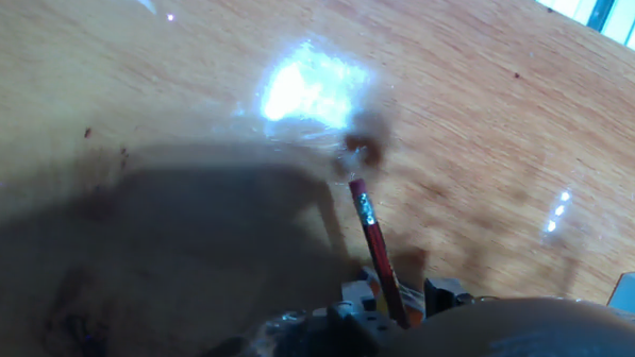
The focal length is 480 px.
(1) Locate the pen and estimate the distance from the camera (millimeters). If it isn't there, say "N/A".
Solution: (x=376, y=248), 212 millimetres
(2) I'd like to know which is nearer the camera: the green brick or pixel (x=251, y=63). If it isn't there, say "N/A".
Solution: N/A
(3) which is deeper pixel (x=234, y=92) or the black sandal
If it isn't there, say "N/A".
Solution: N/A
(4) If I'm looking through this camera, how far away is pixel (x=471, y=79), in millimeters?
Solution: about 272 millimetres
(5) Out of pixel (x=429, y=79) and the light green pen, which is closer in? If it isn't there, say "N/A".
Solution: N/A
